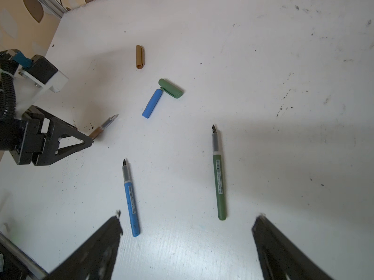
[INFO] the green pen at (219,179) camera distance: 214 millimetres
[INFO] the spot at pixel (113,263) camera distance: 91 millimetres
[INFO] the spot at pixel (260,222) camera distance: 90 millimetres
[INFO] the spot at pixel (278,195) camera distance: 192 millimetres
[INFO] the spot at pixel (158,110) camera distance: 298 millimetres
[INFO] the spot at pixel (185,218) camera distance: 229 millimetres
